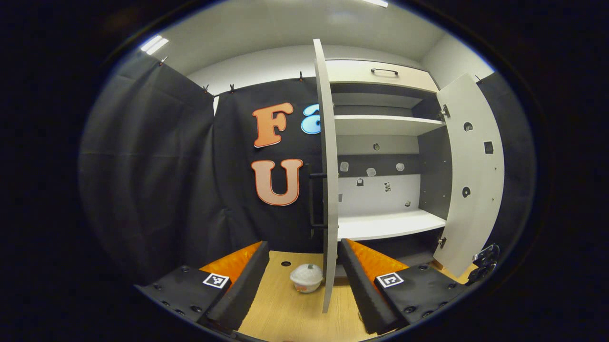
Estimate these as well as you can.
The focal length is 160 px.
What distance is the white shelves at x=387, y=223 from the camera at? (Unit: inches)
It's roughly 18.2 in from the lens.
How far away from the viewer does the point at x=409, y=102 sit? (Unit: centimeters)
Estimated at 51.6 cm.
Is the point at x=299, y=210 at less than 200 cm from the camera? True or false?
true
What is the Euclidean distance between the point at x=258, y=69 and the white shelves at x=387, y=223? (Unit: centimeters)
About 146.8 cm apart.
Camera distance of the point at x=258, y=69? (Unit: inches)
I'd estimate 37.7 in.
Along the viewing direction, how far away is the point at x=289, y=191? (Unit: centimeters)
I'd estimate 81.9 cm.
